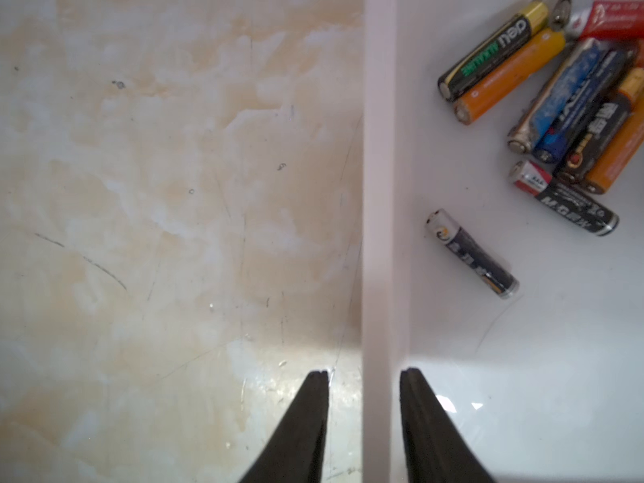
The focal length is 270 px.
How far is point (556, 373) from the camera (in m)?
0.12
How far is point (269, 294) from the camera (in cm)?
12.3
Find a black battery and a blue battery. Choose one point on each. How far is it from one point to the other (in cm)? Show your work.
Black battery: at (443, 225), depth ≈ 11.3 cm
Blue battery: at (572, 121), depth ≈ 10.2 cm
Offset across the image ≈ 5.8 cm
Depth offset = 11.3 - 10.2 = 1.1 cm
Total distance = sqrt(offset across the image^2 + depth offset^2) = sqrt(5.8^2 + 1.1^2) = 5.9 cm
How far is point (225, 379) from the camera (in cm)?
12.6
